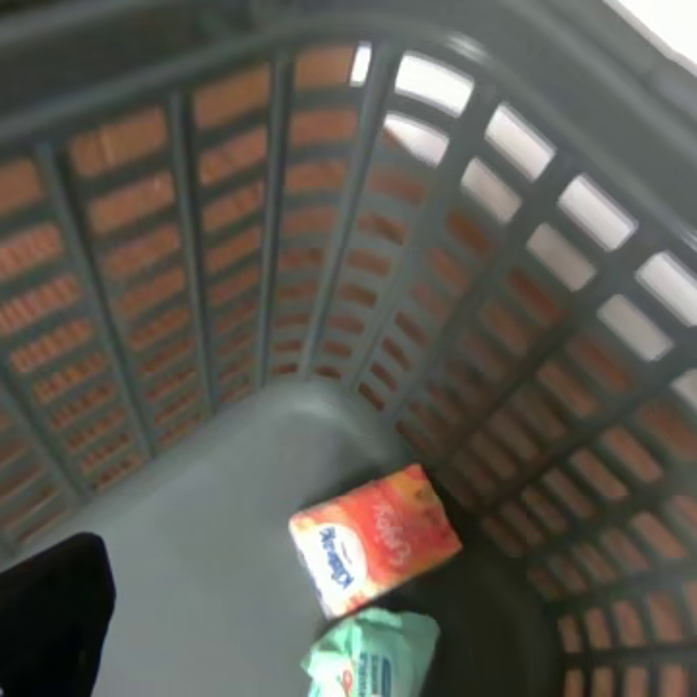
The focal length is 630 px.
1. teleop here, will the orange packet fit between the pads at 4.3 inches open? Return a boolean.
True
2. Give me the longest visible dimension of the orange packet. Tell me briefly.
3.0 inches.
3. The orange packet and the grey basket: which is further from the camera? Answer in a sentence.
The orange packet is further.
